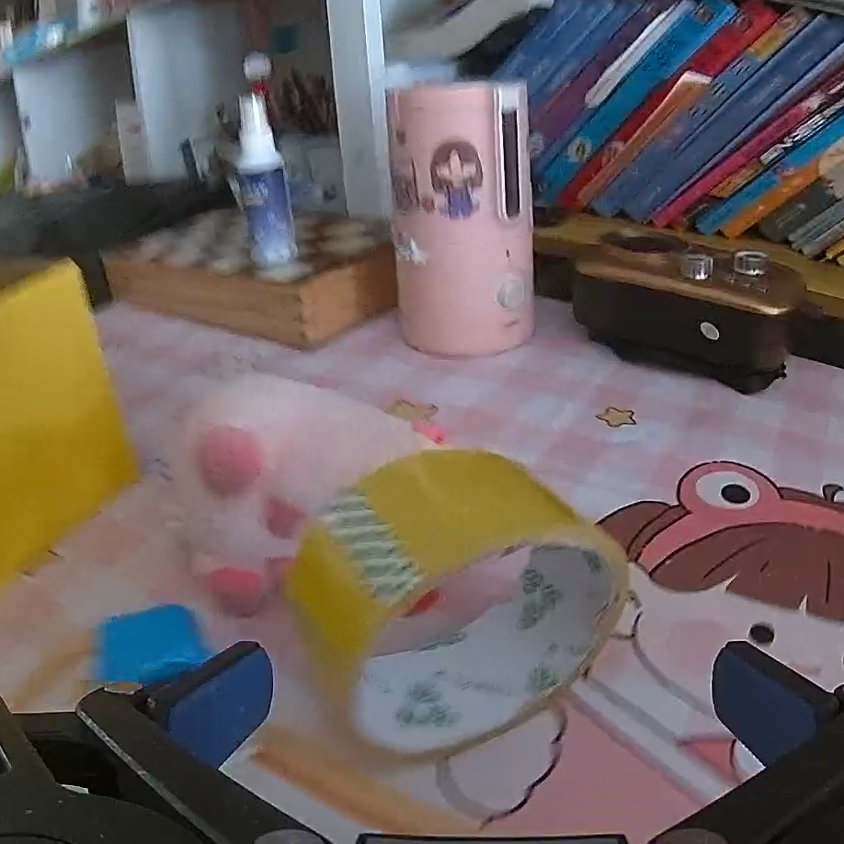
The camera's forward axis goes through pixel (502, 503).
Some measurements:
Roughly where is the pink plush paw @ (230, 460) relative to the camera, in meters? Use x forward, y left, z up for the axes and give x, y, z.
0.203, 0.080, 0.007
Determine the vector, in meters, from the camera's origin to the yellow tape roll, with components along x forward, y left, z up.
0.162, 0.014, -0.007
